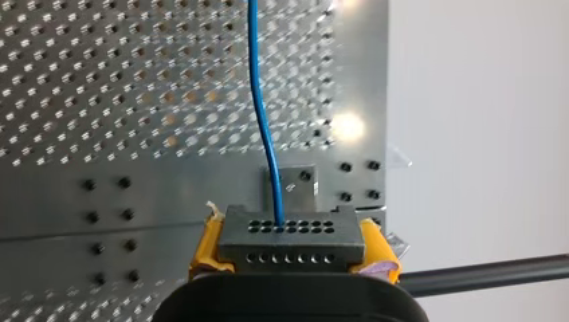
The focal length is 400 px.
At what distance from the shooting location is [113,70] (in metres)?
0.36

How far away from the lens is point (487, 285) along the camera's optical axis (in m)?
0.48

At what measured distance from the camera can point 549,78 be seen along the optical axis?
0.46 meters

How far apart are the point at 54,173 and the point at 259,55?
21.3 centimetres

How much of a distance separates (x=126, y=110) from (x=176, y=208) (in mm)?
100

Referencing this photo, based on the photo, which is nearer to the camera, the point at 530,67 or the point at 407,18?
the point at 407,18

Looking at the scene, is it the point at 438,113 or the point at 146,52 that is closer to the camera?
the point at 146,52

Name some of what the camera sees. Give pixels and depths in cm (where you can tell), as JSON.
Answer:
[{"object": "metal block", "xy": [299, 183], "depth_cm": 39.3}, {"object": "blue cable", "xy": [259, 101]}, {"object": "dark connector", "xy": [290, 240]}]

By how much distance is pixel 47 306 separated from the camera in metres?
0.38

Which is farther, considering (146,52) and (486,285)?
(486,285)

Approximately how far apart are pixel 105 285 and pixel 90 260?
0.03 m

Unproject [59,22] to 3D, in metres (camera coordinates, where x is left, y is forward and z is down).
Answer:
(0.192, 0.344, -0.127)

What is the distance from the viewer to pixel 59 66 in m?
0.35

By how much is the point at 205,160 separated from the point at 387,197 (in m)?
0.21

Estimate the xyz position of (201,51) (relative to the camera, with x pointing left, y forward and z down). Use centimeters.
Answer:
(7.6, 36.5, -10.9)

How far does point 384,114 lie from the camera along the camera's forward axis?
0.40 meters

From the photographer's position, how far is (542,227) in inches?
19.61

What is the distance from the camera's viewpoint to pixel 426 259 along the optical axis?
18.89 inches
